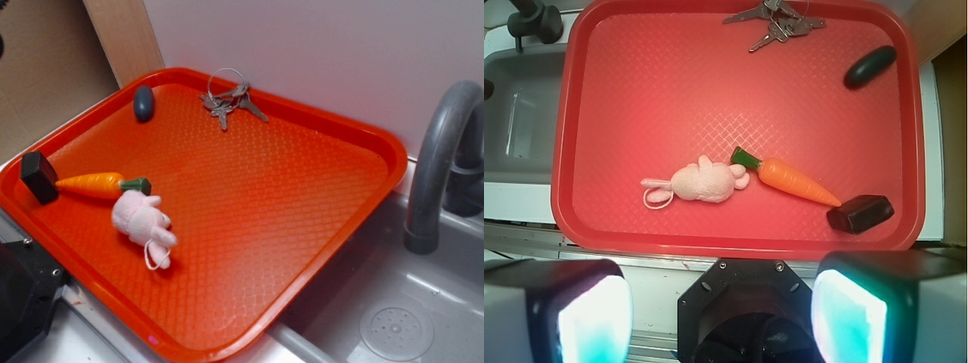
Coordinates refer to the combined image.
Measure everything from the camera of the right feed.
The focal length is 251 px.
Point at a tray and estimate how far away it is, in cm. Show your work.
Pixel: (564, 205)
Edge pixels: (557, 129), (922, 129)
Apparent span = 922 - 557 = 365 px
Real span ~ 45.3 cm
Distance from the camera = focal length * real span / apparent span = 251 * 45.3 / 365 = 31.2 cm
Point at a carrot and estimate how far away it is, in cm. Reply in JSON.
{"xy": [794, 180], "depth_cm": 28.6}
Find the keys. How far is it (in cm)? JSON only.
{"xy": [775, 21], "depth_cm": 31.9}
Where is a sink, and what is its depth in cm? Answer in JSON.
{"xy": [518, 122], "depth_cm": 34.1}
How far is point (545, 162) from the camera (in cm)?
33.3
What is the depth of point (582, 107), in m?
0.320
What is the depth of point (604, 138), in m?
0.315
